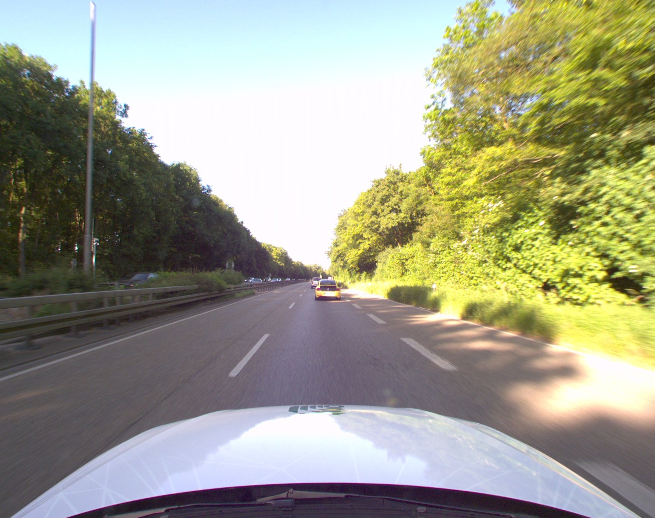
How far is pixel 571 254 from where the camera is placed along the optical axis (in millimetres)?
11409

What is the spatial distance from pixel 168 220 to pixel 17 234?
16259 millimetres

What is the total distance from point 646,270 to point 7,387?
14347mm

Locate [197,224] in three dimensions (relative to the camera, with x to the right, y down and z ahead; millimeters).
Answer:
(-20882, -5324, 53557)

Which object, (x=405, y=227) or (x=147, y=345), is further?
(x=405, y=227)

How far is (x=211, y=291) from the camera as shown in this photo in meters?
18.1

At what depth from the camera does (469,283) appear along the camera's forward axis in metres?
20.9

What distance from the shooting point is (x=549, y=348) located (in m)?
7.43

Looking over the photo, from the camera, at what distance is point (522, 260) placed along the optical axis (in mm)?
14812

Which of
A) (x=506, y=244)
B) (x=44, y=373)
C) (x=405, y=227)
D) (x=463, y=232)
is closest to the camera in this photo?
(x=44, y=373)

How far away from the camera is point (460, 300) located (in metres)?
13.9

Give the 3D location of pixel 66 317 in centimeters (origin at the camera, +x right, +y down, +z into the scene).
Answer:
(-591, 130, 735)

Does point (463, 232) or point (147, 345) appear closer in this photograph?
point (147, 345)

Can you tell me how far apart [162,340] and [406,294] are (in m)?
16.1

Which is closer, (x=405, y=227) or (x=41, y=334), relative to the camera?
(x=41, y=334)

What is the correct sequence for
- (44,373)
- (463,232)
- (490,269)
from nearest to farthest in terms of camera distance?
(44,373), (490,269), (463,232)

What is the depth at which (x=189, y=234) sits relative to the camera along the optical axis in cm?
6284

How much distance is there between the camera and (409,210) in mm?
44678

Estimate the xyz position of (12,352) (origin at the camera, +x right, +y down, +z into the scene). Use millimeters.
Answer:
(-6280, 1836, 6383)

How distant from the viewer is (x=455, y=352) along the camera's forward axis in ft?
22.8

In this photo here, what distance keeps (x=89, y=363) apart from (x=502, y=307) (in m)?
10.9

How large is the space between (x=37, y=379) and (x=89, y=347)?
8.16 feet

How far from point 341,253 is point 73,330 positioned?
2156 inches
